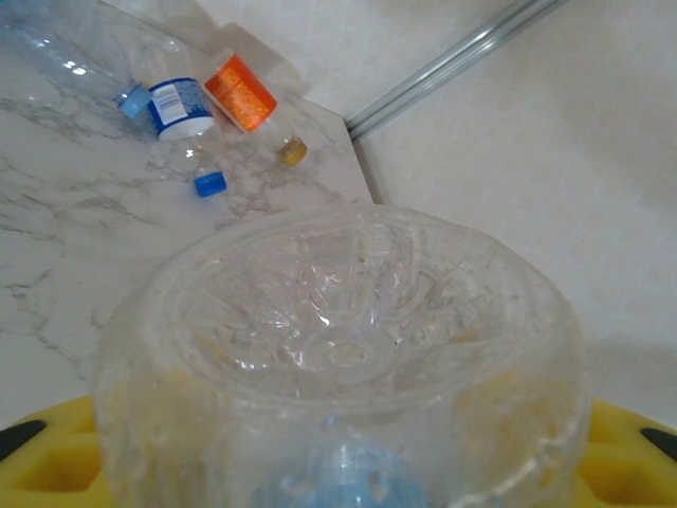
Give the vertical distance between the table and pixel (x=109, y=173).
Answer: 0.0 centimetres
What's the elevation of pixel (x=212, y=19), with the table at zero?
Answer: 4.5 centimetres
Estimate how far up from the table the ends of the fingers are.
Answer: 25.7 centimetres
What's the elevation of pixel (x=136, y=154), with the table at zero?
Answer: 0.0 centimetres
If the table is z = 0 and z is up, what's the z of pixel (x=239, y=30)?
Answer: 5.1 centimetres
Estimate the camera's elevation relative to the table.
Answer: 31.8 centimetres
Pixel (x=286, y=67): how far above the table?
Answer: 3.7 centimetres
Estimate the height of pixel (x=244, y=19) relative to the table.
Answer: 6.8 centimetres
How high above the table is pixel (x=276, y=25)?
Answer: 8.5 centimetres
